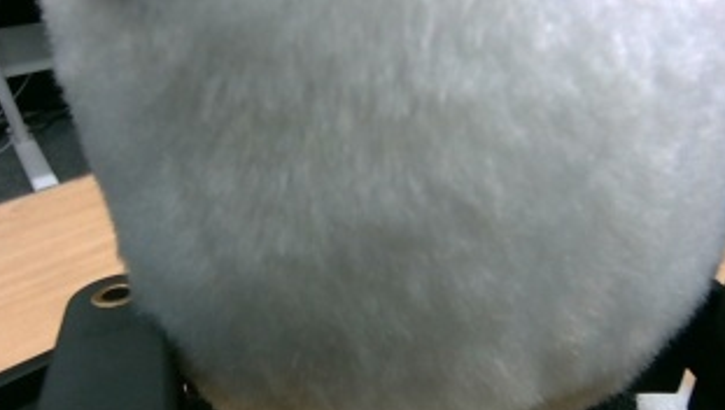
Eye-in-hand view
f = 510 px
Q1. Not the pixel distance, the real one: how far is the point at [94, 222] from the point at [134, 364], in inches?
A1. Estimated: 15.3 inches.

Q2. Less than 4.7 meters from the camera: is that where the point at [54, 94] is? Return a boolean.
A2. True

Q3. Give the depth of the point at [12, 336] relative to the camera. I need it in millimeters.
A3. About 312 millimeters from the camera.

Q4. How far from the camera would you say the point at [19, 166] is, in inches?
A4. I'd estimate 67.5 inches.

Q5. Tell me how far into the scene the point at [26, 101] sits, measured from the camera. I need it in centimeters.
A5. 191.3 centimeters or so.

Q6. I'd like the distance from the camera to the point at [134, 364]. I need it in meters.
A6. Maybe 0.064 meters.

